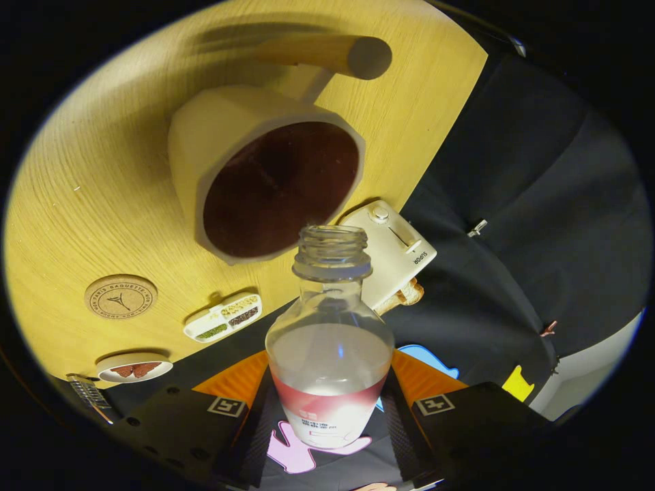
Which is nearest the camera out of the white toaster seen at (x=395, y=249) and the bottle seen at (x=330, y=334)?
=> bottle
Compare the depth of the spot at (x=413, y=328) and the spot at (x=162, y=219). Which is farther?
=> spot at (x=413, y=328)
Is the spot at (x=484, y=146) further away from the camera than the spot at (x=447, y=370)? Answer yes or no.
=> yes
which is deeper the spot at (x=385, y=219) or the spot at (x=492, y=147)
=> spot at (x=492, y=147)
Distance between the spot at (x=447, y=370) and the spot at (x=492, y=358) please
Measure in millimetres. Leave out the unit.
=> 254
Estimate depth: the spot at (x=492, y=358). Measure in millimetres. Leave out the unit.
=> 604
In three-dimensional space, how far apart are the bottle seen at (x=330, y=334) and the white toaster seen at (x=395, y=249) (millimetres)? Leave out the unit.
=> 275
